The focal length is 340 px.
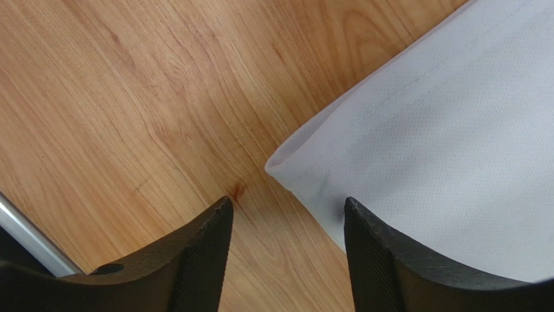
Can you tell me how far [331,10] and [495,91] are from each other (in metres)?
0.076

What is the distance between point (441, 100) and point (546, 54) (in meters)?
0.044

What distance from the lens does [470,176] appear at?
5.88 inches

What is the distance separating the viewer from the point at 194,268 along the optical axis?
0.092m

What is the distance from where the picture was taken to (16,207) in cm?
15.6

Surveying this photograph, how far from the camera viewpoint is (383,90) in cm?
13.5

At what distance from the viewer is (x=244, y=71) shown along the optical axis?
135 mm

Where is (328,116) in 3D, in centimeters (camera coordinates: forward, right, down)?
(13.7, 2.1, -1.6)

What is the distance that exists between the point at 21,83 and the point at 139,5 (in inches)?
2.26

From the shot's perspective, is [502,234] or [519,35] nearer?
[519,35]

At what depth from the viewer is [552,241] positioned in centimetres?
16.1

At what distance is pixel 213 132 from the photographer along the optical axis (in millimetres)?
143

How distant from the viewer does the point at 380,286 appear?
0.088 m

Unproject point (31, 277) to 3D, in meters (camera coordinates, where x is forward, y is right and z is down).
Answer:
(0.040, -0.028, 0.014)

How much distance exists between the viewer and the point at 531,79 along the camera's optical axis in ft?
0.444

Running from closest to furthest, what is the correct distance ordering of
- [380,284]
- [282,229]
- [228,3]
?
[380,284] → [228,3] → [282,229]

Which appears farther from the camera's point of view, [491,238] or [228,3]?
[491,238]

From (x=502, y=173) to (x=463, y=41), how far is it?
6.3 centimetres

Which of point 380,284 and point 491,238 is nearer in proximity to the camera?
point 380,284

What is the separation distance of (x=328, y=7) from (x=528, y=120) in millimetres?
98

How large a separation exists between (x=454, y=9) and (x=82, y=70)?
0.145m

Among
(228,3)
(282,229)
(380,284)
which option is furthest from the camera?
(282,229)

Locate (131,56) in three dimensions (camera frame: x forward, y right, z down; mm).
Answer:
(133, -56, -38)
